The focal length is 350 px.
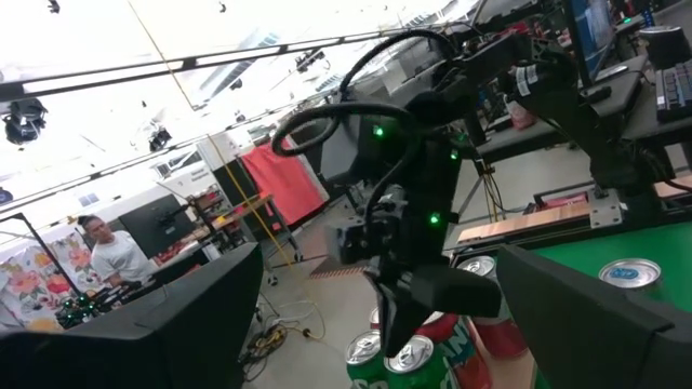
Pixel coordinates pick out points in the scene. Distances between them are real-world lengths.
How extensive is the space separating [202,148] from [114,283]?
2231 mm

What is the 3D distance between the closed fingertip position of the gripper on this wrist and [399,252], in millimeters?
200

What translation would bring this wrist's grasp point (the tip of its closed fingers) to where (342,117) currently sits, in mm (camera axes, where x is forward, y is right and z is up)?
(174, -16, 84)

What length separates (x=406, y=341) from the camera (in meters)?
0.32

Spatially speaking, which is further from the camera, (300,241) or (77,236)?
(300,241)

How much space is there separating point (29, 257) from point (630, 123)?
4.64 meters

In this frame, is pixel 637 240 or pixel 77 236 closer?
pixel 637 240

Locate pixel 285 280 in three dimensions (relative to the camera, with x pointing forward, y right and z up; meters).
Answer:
(4.107, -0.739, -0.972)

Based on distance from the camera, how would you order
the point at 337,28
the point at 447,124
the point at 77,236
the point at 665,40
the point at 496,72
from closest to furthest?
the point at 447,124, the point at 496,72, the point at 665,40, the point at 77,236, the point at 337,28

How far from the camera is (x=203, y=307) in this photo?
7.1 centimetres

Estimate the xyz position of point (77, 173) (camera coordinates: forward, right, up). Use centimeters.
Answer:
(402.2, -315.6, 28.1)

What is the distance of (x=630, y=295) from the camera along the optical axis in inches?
2.79

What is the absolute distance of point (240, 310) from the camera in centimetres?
8.9

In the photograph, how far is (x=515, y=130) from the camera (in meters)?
1.11

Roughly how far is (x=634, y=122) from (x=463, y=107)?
82.4 centimetres

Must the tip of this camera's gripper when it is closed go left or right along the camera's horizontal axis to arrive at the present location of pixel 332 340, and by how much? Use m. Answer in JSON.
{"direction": "left", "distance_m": 0.126}

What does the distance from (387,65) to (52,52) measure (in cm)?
320.2

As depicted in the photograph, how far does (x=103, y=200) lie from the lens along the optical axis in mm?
4139

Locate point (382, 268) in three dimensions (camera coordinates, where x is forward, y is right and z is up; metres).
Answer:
(0.319, 0.030, -0.065)

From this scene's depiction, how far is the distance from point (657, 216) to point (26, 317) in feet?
15.28

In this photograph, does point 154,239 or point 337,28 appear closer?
point 154,239

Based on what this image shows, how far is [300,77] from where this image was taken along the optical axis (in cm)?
500.7

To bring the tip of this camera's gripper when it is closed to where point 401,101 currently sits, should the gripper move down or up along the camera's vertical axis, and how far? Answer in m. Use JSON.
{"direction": "up", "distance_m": 0.108}

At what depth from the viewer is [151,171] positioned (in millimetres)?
4468

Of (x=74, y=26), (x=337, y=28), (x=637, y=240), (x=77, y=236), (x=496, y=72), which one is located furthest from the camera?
(x=337, y=28)

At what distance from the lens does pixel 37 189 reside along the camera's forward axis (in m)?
3.81

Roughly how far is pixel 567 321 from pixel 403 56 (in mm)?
4401
